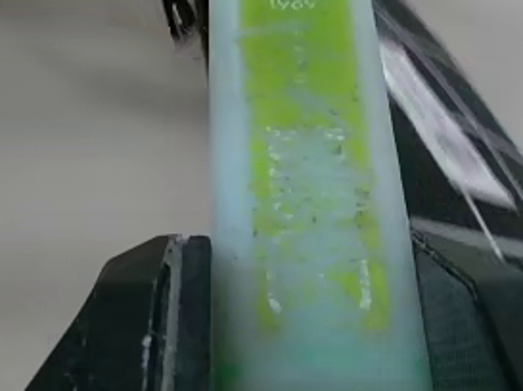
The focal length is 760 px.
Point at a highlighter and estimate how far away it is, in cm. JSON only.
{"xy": [294, 181], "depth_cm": 9.6}
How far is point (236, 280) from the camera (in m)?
0.09
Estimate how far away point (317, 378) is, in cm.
8.1
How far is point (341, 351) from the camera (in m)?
0.08
